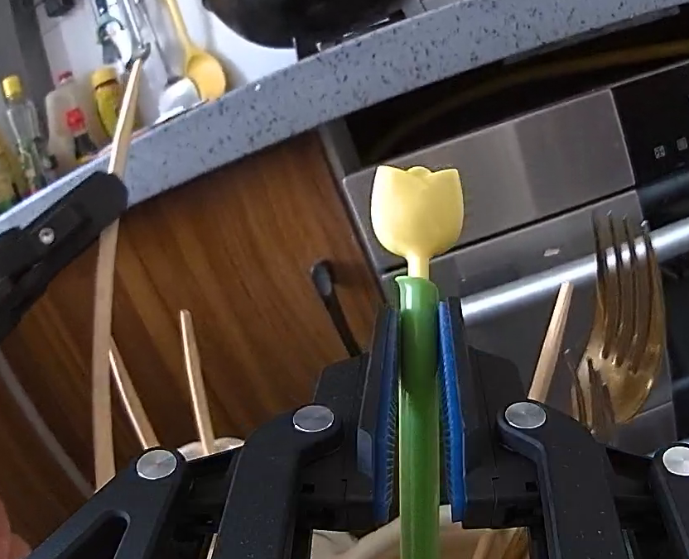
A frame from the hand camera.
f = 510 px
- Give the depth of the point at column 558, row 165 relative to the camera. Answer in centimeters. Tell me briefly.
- Roughly 32.2 centimeters from the viewpoint.
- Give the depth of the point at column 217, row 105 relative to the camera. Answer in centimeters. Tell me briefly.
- Roughly 31.9 centimeters from the viewpoint.
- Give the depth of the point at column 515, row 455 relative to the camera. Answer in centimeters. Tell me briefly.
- Roughly 7.8 centimeters from the viewpoint.
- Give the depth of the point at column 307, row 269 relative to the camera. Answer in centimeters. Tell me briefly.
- Roughly 38.6 centimeters from the viewpoint.
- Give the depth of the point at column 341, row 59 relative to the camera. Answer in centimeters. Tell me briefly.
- Roughly 29.4 centimeters from the viewpoint.
